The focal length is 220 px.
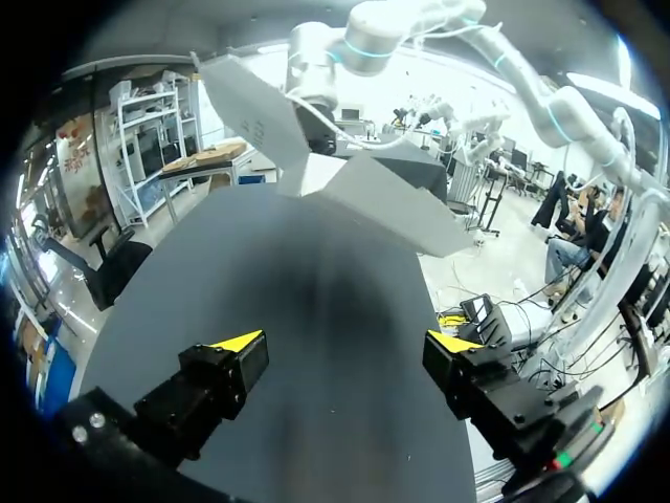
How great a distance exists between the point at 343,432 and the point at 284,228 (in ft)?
1.51

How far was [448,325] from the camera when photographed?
3.600 ft

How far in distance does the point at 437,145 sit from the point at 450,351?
161.13 inches

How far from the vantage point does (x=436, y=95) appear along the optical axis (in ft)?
5.08

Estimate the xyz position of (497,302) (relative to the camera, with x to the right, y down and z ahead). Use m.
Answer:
(1.120, 0.315, 1.313)

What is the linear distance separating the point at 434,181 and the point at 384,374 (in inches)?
48.33

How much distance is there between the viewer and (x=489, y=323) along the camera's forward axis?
0.94 metres

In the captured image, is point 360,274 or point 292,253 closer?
point 360,274

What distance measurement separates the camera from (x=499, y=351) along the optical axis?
0.228 feet

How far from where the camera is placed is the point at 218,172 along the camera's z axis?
1.21 meters

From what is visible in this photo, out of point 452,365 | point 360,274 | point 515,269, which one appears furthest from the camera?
point 515,269

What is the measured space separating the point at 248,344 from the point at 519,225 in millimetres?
3263

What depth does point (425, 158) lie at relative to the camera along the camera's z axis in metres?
1.22

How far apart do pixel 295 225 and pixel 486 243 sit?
201.1 cm

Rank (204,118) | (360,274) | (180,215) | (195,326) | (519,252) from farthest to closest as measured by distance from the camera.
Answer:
(204,118) → (180,215) → (519,252) → (360,274) → (195,326)

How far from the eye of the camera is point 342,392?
246 mm

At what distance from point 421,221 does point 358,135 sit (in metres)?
1.92

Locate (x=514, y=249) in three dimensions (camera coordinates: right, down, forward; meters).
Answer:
(1.780, -0.099, 1.813)

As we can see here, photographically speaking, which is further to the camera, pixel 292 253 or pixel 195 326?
pixel 292 253

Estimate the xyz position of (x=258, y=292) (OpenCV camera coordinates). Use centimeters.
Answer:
(-15.6, 6.0, 37.0)

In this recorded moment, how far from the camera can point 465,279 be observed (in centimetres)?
149.5

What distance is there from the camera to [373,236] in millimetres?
516

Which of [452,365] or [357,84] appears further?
[357,84]
